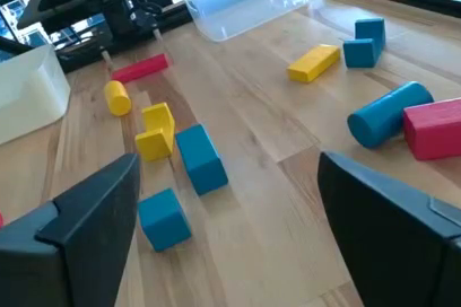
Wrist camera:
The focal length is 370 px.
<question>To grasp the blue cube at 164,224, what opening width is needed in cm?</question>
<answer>3.2 cm</answer>
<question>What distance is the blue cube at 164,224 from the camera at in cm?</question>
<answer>27.2 cm</answer>
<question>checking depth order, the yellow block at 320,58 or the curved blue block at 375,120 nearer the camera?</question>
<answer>the curved blue block</answer>
